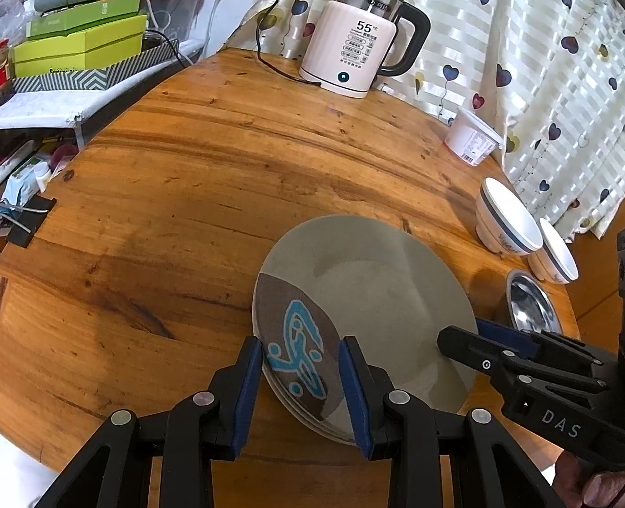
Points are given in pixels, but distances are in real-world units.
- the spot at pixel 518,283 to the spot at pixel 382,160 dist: 22.2 centimetres
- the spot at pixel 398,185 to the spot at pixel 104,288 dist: 30.7 centimetres
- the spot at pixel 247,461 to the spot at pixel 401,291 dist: 13.7 centimetres
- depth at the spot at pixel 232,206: 20.9 centimetres
